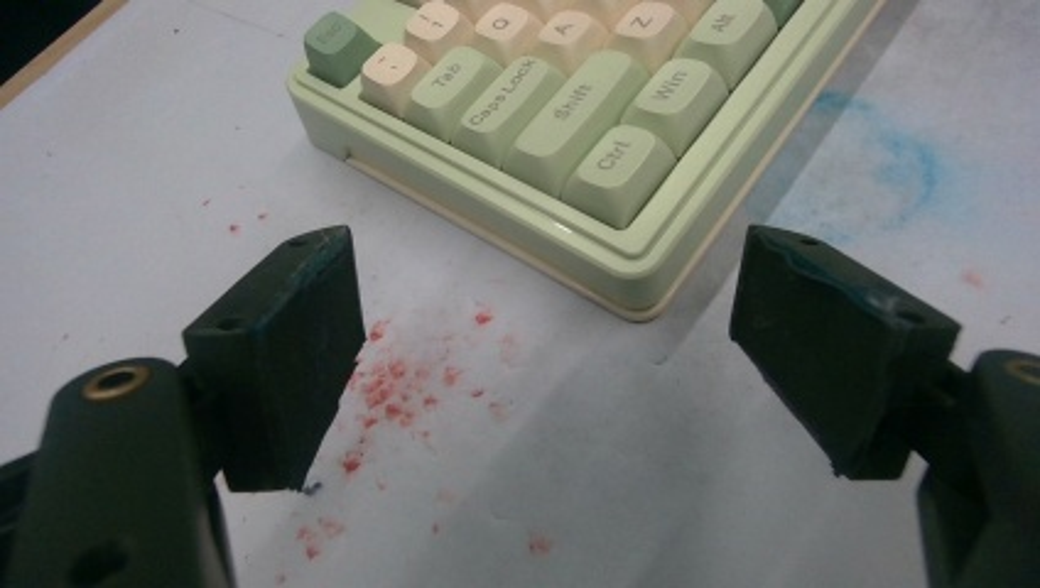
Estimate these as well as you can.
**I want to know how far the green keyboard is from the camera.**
It's 12 cm away.

